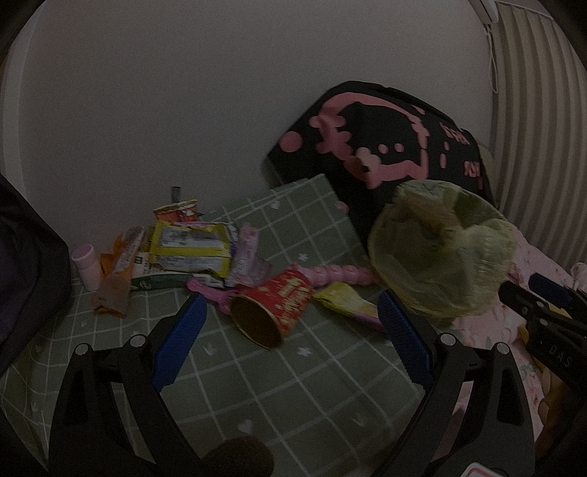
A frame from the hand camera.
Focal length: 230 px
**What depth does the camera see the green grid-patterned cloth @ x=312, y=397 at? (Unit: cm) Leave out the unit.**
18.0

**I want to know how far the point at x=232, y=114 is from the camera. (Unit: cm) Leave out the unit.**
35.0

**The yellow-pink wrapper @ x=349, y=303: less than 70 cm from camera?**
Yes

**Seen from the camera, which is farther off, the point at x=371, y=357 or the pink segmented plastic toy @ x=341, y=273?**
pink segmented plastic toy @ x=341, y=273

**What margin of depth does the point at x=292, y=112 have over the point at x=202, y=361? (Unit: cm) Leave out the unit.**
19.4

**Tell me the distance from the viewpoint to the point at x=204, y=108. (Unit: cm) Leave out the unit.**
31.9

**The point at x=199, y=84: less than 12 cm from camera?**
No

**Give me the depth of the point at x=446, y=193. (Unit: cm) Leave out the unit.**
33.5

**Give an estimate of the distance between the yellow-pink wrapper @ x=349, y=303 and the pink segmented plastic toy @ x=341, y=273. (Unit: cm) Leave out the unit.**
5.3

